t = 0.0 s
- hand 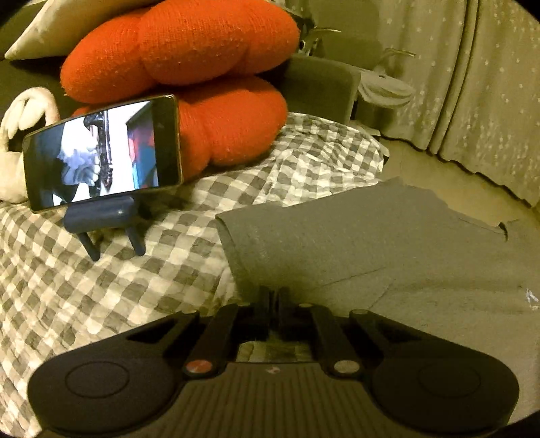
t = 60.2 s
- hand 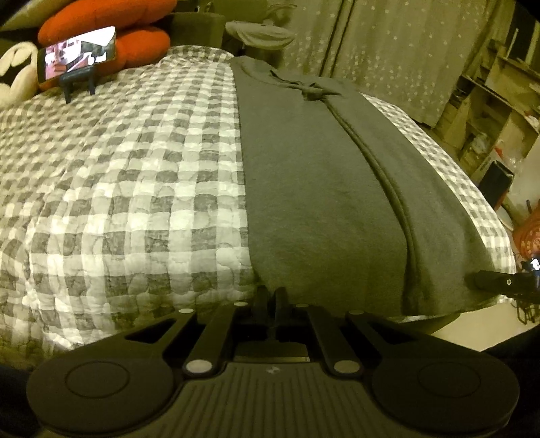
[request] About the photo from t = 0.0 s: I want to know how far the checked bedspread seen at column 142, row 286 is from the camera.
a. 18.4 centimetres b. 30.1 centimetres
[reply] a
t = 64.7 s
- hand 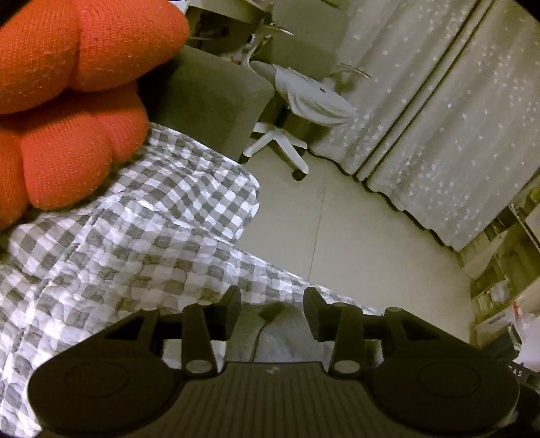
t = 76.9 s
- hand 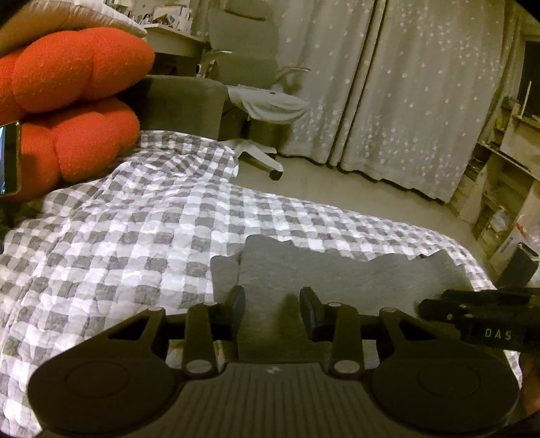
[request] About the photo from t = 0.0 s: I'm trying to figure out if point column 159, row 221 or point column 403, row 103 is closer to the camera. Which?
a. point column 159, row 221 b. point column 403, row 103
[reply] a
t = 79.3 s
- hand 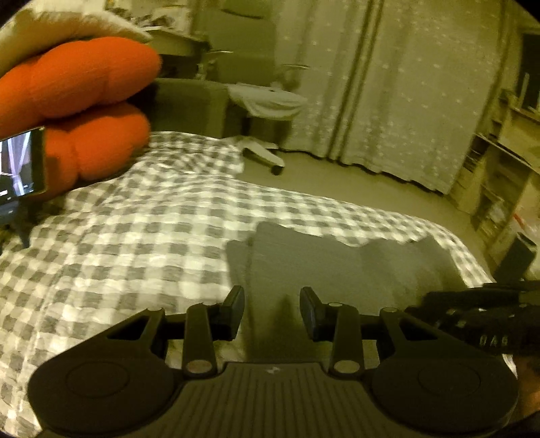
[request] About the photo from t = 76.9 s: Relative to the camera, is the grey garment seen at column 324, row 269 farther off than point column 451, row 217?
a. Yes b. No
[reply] b
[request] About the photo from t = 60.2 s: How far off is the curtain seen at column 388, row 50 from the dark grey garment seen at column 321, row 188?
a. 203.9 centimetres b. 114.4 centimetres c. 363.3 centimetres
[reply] a
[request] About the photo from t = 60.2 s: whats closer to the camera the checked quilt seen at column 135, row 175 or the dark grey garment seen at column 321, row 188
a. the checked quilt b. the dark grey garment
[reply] a
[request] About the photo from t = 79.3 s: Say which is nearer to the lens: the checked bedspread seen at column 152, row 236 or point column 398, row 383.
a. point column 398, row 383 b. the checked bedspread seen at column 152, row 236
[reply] a
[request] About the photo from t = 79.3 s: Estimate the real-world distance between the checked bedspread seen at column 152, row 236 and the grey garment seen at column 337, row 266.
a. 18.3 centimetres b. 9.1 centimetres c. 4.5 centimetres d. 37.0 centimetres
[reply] a
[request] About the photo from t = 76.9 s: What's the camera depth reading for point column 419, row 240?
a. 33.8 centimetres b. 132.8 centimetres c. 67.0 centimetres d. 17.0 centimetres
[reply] a
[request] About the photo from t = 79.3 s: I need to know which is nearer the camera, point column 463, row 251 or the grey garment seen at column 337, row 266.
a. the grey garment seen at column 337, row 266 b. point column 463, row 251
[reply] a
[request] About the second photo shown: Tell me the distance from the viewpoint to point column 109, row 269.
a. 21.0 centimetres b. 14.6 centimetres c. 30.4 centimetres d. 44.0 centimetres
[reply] b
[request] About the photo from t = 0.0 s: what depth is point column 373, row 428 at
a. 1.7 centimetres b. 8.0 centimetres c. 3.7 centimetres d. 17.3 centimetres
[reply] c
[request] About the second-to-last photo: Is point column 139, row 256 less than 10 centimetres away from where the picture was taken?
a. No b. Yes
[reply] a
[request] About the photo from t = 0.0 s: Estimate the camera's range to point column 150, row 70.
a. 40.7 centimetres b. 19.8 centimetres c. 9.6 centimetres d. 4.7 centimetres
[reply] b
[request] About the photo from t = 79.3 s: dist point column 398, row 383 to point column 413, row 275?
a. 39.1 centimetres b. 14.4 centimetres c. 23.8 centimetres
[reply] c
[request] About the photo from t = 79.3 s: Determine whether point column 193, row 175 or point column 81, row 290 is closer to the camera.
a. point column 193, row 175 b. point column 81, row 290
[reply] b
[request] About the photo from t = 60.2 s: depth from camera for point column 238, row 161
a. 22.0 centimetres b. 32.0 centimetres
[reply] a
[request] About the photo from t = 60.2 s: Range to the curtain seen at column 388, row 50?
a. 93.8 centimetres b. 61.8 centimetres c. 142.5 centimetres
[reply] c
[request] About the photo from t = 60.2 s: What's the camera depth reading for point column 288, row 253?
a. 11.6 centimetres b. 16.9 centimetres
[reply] b
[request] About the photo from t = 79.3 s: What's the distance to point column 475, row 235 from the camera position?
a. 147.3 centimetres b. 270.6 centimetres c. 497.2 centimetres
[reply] a
